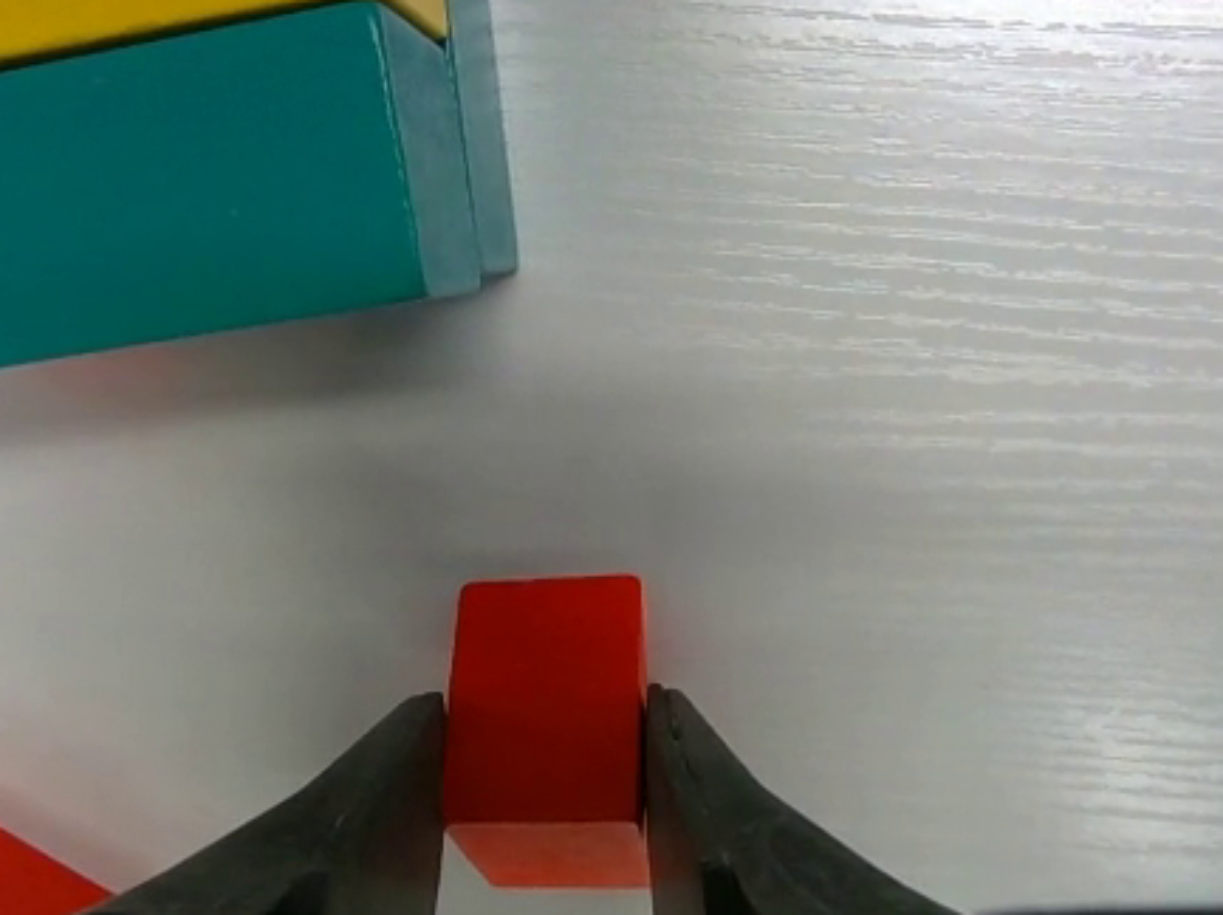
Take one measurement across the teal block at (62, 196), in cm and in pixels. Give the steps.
Actual span ≈ 2.4 cm
Edge pixels: (41, 65), (87, 350)
Apparent span = √((87 - 41)² + (350 - 65)²) = 289 px
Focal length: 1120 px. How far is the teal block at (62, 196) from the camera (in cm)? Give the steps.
Distance from the camera = focal length × actual span / apparent span = 1120 × 2.4 / 289 = 9.3 cm
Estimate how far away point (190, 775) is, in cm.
16.9
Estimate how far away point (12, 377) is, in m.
0.155
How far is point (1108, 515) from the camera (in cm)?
14.6
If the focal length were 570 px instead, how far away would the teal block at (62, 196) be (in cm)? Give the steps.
Distance from the camera = focal length × actual span / apparent span = 570 × 2.4 / 289 = 4.7 cm
